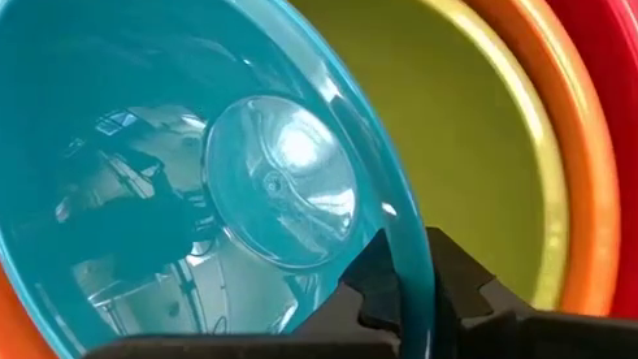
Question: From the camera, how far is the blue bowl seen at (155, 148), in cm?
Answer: 15.8 cm

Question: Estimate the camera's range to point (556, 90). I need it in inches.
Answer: 4.8 in

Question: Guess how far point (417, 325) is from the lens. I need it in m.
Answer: 0.078 m

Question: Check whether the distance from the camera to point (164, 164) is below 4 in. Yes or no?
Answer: No

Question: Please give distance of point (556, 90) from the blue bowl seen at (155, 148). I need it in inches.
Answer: 5.4 in

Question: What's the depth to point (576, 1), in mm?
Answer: 121 mm

